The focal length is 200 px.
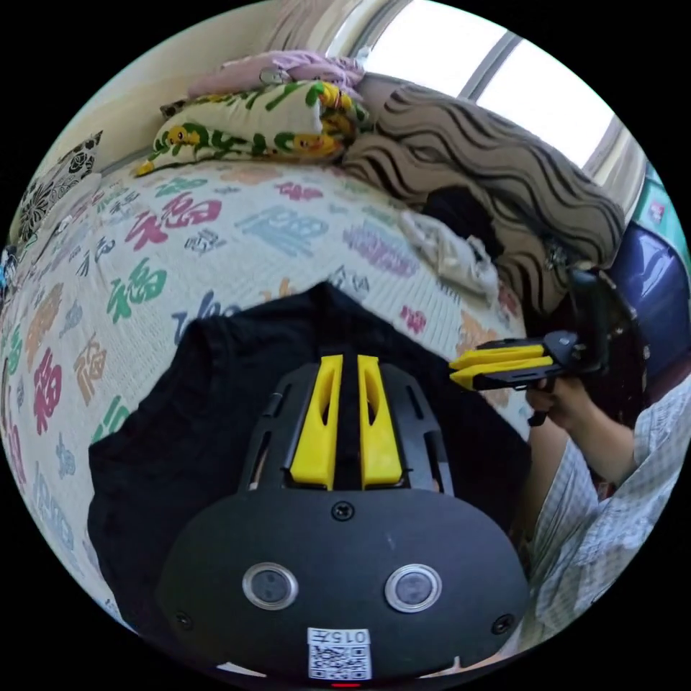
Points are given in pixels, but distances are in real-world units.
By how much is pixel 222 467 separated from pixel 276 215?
46.1 centimetres

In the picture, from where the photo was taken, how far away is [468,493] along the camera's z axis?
0.678ft

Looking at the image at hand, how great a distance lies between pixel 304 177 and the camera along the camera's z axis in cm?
52.9

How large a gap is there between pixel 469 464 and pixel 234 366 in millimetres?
325

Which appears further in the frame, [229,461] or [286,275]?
[286,275]

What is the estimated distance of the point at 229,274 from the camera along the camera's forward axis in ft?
0.847

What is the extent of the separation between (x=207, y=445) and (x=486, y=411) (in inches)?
15.25

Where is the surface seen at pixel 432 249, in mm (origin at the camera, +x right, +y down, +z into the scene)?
(210, -261, 446)

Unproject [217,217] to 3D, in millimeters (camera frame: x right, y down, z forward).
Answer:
(-275, -281, 309)

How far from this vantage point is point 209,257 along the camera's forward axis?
0.853 ft

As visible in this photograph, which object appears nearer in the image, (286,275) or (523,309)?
(286,275)

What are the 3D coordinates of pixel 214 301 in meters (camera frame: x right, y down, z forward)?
(-0.182, -0.069, 0.232)

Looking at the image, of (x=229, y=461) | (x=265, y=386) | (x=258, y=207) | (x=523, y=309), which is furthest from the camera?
(x=523, y=309)

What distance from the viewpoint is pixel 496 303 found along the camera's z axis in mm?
520

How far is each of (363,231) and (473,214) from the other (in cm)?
41.6

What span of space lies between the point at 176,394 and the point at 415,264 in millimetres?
500

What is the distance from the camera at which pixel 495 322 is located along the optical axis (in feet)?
1.497

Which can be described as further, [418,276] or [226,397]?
[418,276]

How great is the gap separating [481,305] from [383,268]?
0.307 meters

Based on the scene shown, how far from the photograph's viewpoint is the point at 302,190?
0.464 meters

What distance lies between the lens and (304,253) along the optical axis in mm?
327

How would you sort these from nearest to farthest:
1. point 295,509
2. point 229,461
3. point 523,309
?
point 295,509 < point 229,461 < point 523,309

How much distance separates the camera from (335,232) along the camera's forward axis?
1.284 ft
